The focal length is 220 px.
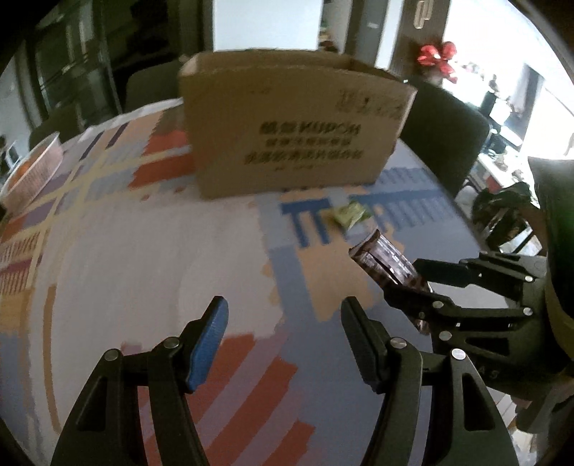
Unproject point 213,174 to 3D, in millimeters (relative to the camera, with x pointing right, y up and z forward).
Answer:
(-73, 72, 213)

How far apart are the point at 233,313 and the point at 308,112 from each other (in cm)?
18.9

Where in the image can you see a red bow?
(437, 55)

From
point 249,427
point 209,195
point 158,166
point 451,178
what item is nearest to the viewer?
point 249,427

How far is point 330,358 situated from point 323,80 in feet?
0.763

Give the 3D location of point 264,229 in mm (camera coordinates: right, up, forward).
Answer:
(-21, 15, 227)

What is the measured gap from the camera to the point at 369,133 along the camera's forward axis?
0.203 m

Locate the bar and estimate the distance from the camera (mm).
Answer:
(387, 261), 151 mm

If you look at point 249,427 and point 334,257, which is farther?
point 334,257

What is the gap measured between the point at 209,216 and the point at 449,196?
1.213 ft

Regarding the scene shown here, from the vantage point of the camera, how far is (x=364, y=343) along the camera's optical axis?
3.06 inches

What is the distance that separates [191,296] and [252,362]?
7.8 centimetres

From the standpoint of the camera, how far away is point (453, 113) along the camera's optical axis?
1.484 feet

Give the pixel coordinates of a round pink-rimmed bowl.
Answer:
[32,168]

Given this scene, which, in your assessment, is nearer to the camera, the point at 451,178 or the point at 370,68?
the point at 370,68

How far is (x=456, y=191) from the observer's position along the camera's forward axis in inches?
20.51

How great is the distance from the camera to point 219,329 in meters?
0.099

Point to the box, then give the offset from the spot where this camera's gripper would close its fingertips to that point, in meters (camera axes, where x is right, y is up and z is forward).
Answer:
(290, 121), offset (0.006, 0.146, 0.049)

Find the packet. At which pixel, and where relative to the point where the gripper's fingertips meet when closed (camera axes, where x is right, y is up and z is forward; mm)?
(349, 213), offset (71, 68, 100)

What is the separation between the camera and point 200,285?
188 mm

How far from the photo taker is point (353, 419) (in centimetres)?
12.9

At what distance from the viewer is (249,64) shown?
0.724 feet
